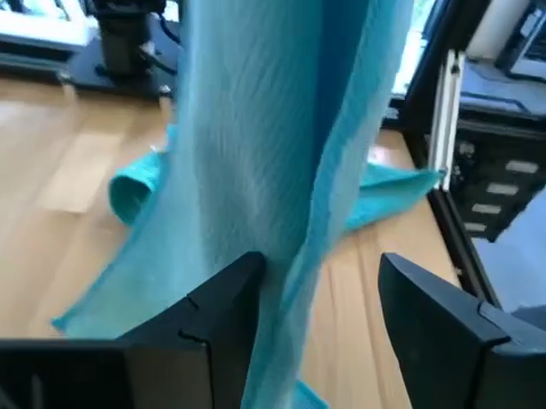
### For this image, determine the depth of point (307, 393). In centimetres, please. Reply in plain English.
From the lens, point (307, 393) is about 23.9 centimetres away.

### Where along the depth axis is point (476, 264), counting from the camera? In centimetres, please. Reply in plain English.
In camera coordinates, point (476, 264) has a depth of 33.5 centimetres.

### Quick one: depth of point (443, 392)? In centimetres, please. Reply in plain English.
The camera is separated from point (443, 392) by 6.9 centimetres.

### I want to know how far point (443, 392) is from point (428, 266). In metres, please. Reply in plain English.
A straight line from point (443, 392) to point (428, 266) would be 0.285 metres long.

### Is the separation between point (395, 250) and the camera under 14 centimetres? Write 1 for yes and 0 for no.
0

